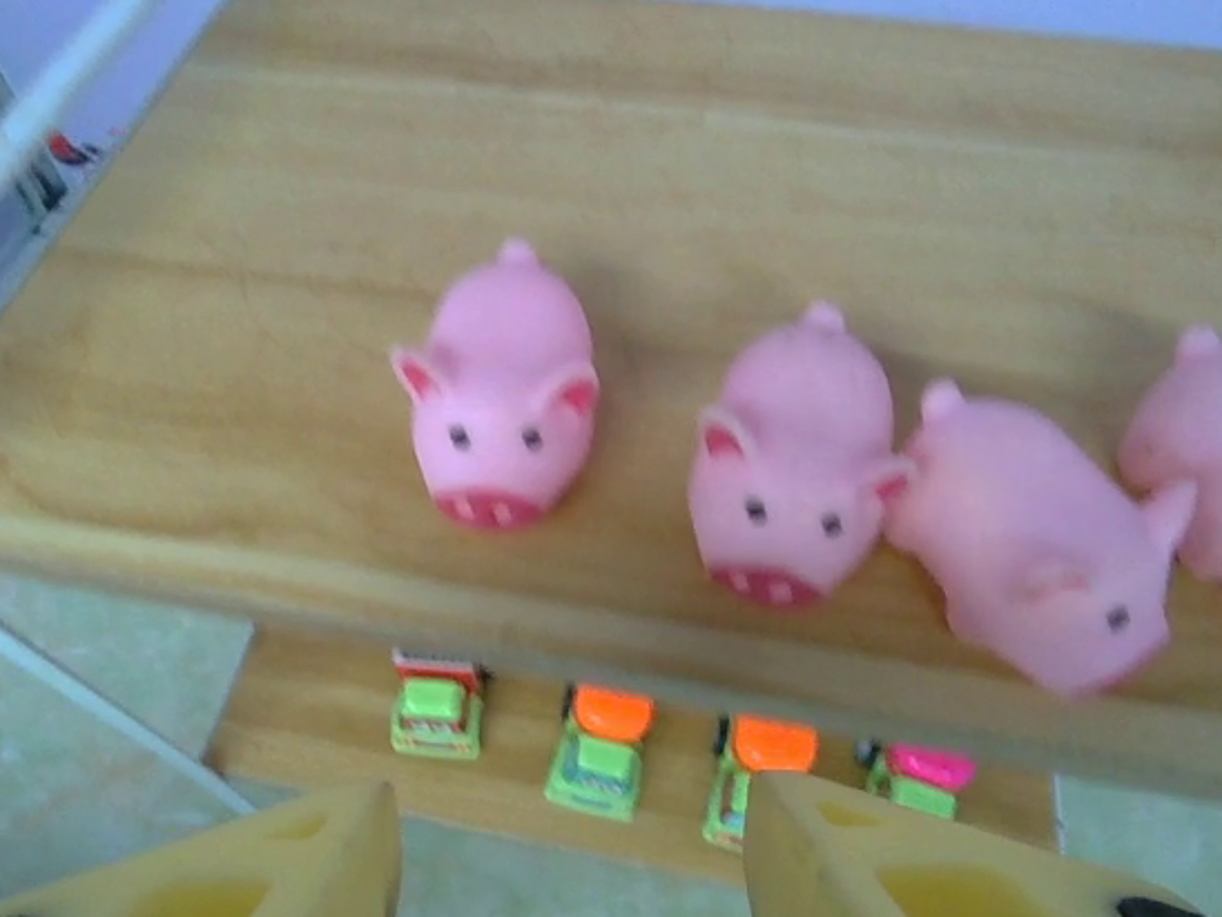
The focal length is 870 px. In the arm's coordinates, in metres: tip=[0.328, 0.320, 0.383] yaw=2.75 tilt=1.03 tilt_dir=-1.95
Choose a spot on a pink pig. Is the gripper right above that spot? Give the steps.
Pink pig: pixel (502, 387)
Spot straight below the gripper: (581, 877)
Offset right in the picture ≈ -0.009 m
Offset up in the picture ≈ 0.067 m
Picture right, in the arm's axes = (cos(yaw), sin(yaw)) = (cos(2.75), sin(2.75)) = (-0.924, 0.382)
Picture up, in the arm's axes = (-sin(yaw), cos(yaw)) = (-0.382, -0.924)
Move = offset right × picture right + offset up × picture up = -0.009 × (-0.924, 0.382) + 0.067 × (-0.382, -0.924) = (-0.017, -0.065) m
Goal = tip + move = (0.328, 0.320) + (-0.017, -0.065) = (0.311, 0.255) m
Distance to move = √((-0.017)² + (-0.065)²) = 0.067 m
Lined up (within 0.02 m)? 0.067 ≥ 0.02, so no
